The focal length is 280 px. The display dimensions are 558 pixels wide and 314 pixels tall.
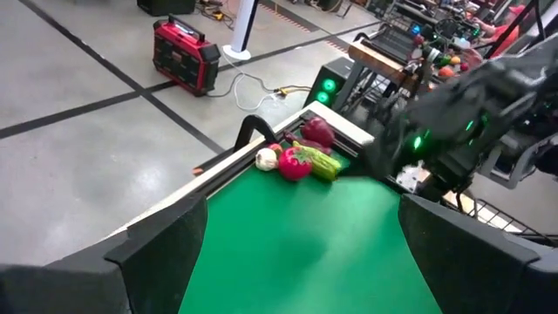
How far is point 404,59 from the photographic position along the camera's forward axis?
163.0 centimetres

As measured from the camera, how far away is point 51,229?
1197 mm

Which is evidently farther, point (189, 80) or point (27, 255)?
point (189, 80)

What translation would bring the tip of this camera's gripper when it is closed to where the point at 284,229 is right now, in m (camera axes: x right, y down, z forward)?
(-0.003, 0.107, 0.397)

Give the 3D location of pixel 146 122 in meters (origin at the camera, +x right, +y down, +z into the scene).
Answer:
(-0.877, -0.240, 1.833)

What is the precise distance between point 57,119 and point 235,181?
1634 millimetres

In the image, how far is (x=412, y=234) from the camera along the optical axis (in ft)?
0.320

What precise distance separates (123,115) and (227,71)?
1133 mm

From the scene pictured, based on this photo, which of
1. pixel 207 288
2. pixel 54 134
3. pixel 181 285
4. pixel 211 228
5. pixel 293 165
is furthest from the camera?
pixel 54 134

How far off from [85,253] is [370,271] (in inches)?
20.27

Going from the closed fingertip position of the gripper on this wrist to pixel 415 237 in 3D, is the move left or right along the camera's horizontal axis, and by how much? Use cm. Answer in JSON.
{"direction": "right", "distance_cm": 3.6}

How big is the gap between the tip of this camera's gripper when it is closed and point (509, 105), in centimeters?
36.4

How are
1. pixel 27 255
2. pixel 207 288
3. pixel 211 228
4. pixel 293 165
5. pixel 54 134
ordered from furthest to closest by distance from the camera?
pixel 54 134
pixel 27 255
pixel 293 165
pixel 211 228
pixel 207 288

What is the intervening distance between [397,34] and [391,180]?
1814 mm

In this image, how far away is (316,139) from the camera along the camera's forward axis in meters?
0.691

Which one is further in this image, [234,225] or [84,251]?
[234,225]

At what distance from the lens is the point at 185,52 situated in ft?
6.603

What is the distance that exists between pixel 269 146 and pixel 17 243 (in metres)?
1.201

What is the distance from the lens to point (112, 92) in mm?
1944

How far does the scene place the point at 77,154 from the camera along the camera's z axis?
1497 millimetres

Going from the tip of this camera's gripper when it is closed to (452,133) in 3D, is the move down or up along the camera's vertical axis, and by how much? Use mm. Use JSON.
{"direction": "up", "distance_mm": 49}

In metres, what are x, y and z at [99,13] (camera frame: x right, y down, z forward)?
(-1.728, -1.394, 2.668)

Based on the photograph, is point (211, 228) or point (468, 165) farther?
point (468, 165)

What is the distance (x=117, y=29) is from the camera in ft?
8.410

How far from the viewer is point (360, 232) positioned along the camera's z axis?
1.839 ft

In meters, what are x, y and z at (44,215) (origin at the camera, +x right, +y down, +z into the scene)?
(-1.039, 0.245, 1.231)

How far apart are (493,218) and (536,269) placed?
78.5 centimetres
